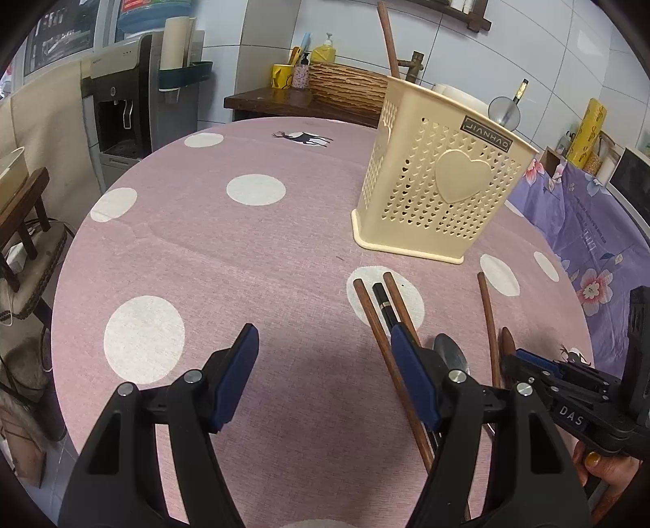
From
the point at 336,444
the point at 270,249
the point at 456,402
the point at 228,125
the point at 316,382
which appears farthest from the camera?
the point at 228,125

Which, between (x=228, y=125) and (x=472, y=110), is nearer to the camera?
(x=472, y=110)

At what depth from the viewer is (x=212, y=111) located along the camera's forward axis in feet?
2.329

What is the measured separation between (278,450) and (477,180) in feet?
0.796

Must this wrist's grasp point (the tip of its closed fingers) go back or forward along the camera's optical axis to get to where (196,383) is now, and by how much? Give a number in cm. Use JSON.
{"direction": "back", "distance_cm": 6.3}

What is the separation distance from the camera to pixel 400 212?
0.209m

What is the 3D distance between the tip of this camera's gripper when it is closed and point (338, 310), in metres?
0.055

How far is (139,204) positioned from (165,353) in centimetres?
18.6

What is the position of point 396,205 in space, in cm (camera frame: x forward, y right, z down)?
(20.5, 6.2, -5.0)

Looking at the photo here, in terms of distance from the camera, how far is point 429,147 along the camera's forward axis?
0.158 metres

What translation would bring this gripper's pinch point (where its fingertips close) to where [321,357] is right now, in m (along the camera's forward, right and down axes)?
(0.026, -0.002, 0.028)

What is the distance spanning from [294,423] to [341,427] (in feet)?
0.093

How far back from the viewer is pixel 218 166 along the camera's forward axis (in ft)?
0.971

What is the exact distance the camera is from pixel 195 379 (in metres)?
0.070

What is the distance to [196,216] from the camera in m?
0.224

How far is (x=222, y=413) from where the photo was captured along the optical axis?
0.065m

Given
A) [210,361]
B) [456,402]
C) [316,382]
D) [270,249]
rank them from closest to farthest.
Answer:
[456,402], [210,361], [316,382], [270,249]

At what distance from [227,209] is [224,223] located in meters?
0.023

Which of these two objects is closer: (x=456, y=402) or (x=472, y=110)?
(x=456, y=402)

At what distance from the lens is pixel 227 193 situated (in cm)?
25.8

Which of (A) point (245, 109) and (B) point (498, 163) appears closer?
(B) point (498, 163)

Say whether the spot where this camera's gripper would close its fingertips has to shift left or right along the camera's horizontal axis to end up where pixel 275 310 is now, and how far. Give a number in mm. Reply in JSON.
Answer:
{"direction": "left", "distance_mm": 35}

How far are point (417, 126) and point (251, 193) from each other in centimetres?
18.9

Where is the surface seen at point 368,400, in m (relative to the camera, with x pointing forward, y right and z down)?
(0.141, 0.028, 0.088)

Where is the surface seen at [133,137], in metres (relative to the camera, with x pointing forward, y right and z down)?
(0.542, -0.612, -0.401)

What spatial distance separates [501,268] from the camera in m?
0.270

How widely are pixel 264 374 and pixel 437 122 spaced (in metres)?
0.205
